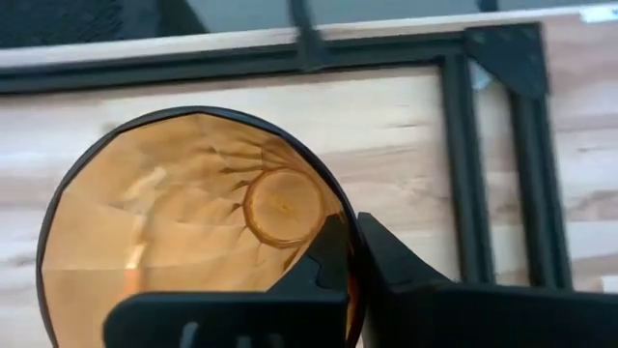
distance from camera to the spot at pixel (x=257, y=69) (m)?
0.265
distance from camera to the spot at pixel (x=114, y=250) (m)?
0.127
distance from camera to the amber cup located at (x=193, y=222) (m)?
0.138
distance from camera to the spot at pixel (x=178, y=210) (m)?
0.137
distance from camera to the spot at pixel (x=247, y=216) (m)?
0.141
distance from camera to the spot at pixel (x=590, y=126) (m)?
0.252
